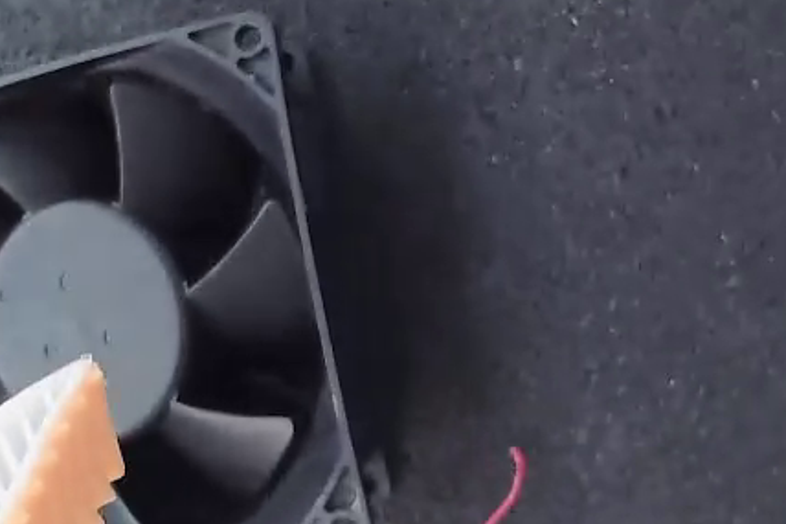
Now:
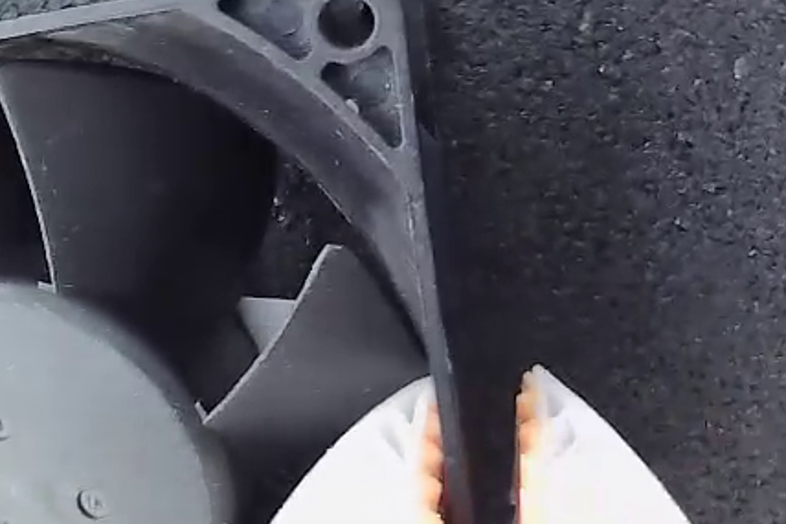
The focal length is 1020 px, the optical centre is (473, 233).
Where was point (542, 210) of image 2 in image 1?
[411, 166]
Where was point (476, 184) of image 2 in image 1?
[370, 156]
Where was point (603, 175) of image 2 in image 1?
[443, 140]
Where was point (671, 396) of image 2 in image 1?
[510, 272]
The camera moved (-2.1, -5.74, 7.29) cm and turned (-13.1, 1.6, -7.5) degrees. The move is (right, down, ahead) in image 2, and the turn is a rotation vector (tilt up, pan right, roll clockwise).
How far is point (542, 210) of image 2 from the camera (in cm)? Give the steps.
In image 1: (411, 166)
Lens distortion: small
Corrected for the turn = (411, 166) rotated by (13.1, -1.6, 7.5) degrees = (404, -86)
Disparity in y = -86 - 210 = -296 px
Pixels from centre = -86 - 233 = -319 px
Depth = (focal length * move down - pixels from centre * move ahead) / disparity = (1020 * (-5.74) - (-319) * 7.29) / (-296) = (-5854.8 - (-2325.51)) / (-296) = -3529.29 / (-296) = 11.9 cm
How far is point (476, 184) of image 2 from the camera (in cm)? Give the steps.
In image 1: (370, 156)
Lens distortion: small
Corrected for the turn = (370, 156) rotated by (13.1, -1.6, 7.5) degrees = (363, -103)
Disparity in y = -103 - 184 = -287 px
Pixels from centre = -103 - 233 = -336 px
Depth = (focal length * move down - pixels from centre * move ahead) / disparity = (1020 * (-5.74) - (-336) * 7.29) / (-287) = (-5854.8 - (-2449.44)) / (-287) = -3405.36 / (-287) = 11.9 cm
